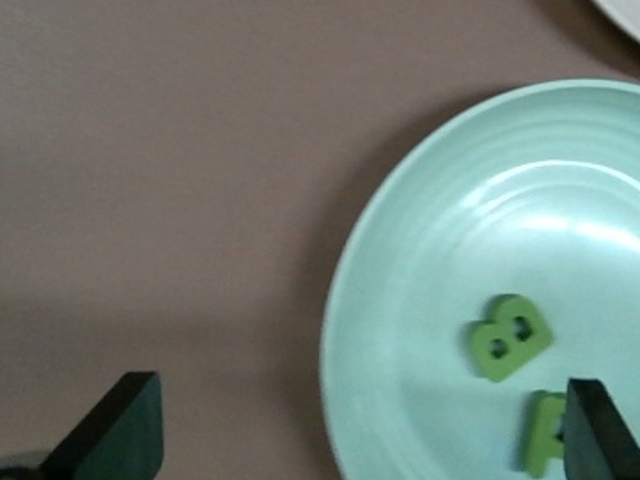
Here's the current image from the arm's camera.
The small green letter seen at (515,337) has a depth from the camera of 26.1 cm.
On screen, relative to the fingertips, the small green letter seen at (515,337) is higher.
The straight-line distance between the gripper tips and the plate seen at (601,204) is 14.9 cm.
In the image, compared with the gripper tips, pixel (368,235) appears higher.
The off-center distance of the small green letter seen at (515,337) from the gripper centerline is 5.1 cm right.
